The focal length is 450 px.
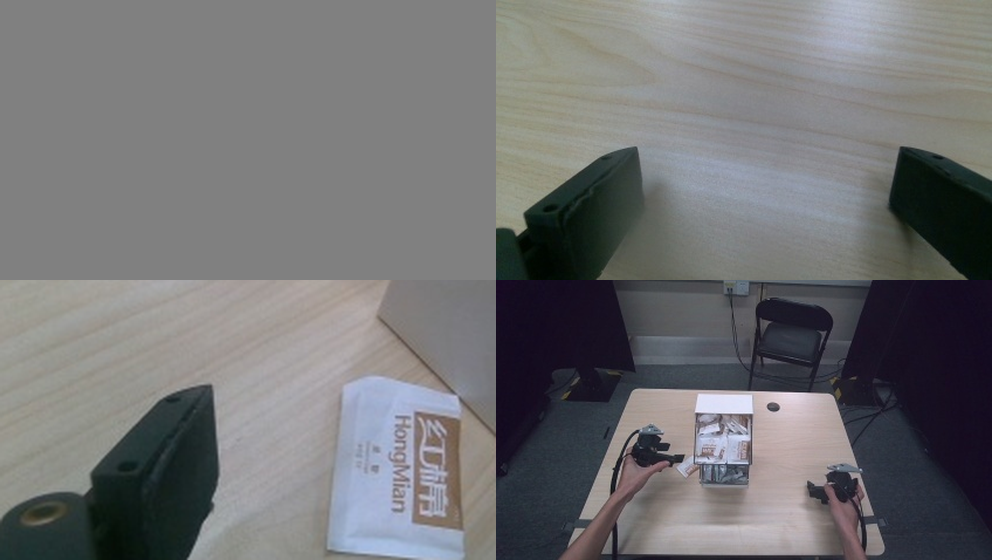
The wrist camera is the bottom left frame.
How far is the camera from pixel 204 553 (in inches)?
6.07

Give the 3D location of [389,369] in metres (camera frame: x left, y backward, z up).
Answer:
(-0.060, -0.183, 0.021)

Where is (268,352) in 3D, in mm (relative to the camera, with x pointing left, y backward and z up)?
(-9, -185, 28)

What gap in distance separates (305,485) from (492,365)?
0.08m

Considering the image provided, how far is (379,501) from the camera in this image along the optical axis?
0.520ft

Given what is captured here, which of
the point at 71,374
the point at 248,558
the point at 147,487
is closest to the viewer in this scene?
the point at 147,487

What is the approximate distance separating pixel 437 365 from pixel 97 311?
5.59 inches

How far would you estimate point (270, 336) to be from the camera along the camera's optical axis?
0.19 meters

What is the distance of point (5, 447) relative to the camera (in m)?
0.17

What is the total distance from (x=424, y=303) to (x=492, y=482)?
75mm

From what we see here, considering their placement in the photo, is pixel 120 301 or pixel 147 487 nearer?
pixel 147 487

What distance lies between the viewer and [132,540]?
0.237ft

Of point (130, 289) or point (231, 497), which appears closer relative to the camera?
point (231, 497)

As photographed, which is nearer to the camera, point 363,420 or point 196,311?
point 363,420

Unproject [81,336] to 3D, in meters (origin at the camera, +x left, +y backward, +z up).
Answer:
(0.065, -0.186, 0.033)

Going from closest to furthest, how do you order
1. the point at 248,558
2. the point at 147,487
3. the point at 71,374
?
the point at 147,487 < the point at 248,558 < the point at 71,374

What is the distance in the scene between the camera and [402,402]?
0.573 ft

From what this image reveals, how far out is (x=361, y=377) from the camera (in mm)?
181

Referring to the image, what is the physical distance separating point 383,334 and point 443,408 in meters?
0.04

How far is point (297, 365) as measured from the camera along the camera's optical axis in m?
0.18

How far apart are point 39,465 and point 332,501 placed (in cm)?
10.1

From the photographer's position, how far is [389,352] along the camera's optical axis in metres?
0.19

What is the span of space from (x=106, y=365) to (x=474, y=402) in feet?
0.48
